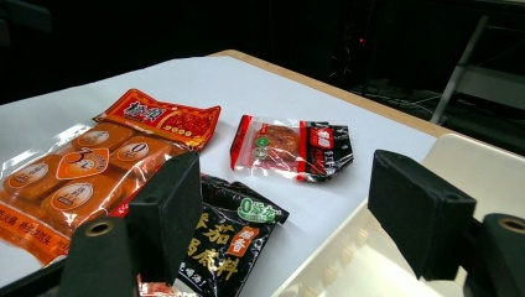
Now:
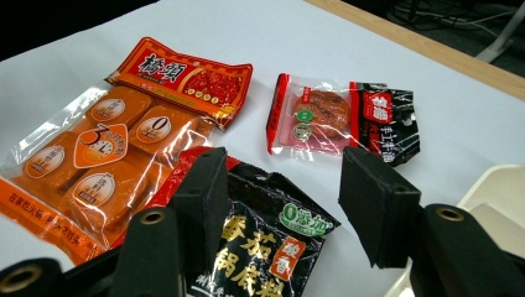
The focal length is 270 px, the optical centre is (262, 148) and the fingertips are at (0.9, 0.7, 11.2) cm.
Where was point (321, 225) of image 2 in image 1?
[271, 213]
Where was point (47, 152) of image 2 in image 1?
[31, 168]
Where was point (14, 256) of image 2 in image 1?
out of view
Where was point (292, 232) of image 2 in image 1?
[248, 222]
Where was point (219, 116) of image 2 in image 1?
[191, 145]
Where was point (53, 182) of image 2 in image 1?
[33, 191]
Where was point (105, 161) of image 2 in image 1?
[86, 174]
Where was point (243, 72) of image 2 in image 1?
[213, 112]
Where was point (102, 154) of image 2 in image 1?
[83, 169]
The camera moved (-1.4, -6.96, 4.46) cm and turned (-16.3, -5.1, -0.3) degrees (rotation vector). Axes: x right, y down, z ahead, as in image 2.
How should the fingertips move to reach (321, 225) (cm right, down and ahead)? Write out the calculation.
Same point in image 1: (271, 213)
Lens distortion: small
Corrected for the turn = (271, 213) rotated by (16.3, 5.1, 0.3) degrees = (295, 135)
Parallax in y = 135 - 225 = -90 px
Pixels from centre = 135 - 148 = -13 px
Depth = (focal length * move down - pixels from centre * move ahead) / parallax = (270 * (-6.96) - (-13) * 4.46) / (-90) = (-1879.2 - (-57.98)) / (-90) = -1821.22 / (-90) = 20.2 cm
Right of the camera = (x - centre x) * depth / focal length = (321 - 262) * 20.2 / 270 = 4.4 cm
Down from the camera = (y - centre y) * depth / focal length = (225 - 148) * 20.2 / 270 = 5.8 cm
From the fingertips = (right, down, depth) - fingertips = (4.4, 5.8, 20.2) - (0.9, 0.7, 11.2) = (3.5, 5.1, 9.0) cm
Is that point where the fingertips would close? no
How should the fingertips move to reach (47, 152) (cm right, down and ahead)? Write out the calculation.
Same point in image 1: (31, 168)
Lens distortion: small
Corrected for the turn = (31, 168) rotated by (16.3, 5.1, 0.3) degrees = (66, 90)
Parallax in y = 90 - 152 = -62 px
Pixels from centre = 90 - 148 = -58 px
Depth = (focal length * move down - pixels from centre * move ahead) / parallax = (270 * (-6.96) - (-58) * 4.46) / (-62) = (-1879.2 - (-258.68)) / (-62) = -1620.52 / (-62) = 26.1 cm
Right of the camera: about -21.0 cm
Down from the camera: about 0.4 cm
From the fingertips = (right, down, depth) - fingertips = (-21.0, 0.4, 26.1) - (0.9, 0.7, 11.2) = (-21.9, -0.3, 14.9) cm
Is that point where the fingertips would close? no
